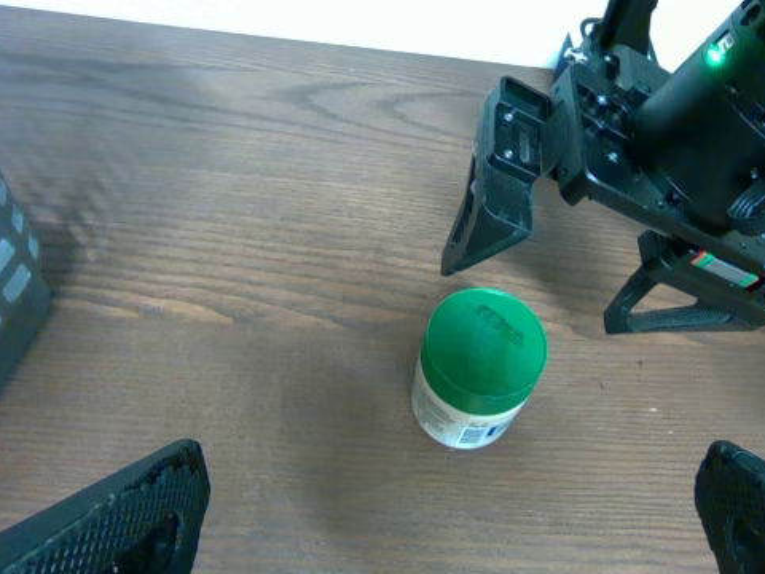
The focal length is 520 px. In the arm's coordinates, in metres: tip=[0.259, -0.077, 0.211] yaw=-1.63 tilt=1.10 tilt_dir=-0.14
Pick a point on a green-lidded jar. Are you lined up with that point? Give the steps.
Green-lidded jar: pixel (482, 361)
Going straight down, the gripper lands: below the picture
Offset right in the picture ≈ 0.038 m
Offset up in the picture ≈ 0.098 m
Picture right, in the arm's axes = (cos(yaw), sin(yaw)) = (cos(-1.63), sin(-1.63)) = (-0.059, -0.998)
Picture up, in the arm's axes = (-sin(yaw), cos(yaw)) = (0.998, -0.059)
Move = offset right × picture right + offset up × picture up = 0.038 × (-0.059, -0.998) + 0.098 × (0.998, -0.059) = (0.096, -0.044) m
New position = tip + move = (0.259, -0.077) + (0.096, -0.044) = (0.355, -0.121) m
Distance to move = √(0.096² + (-0.044)²) = 0.106 m
Lined up (within 0.02 m)? 0.106 ≥ 0.02, so no
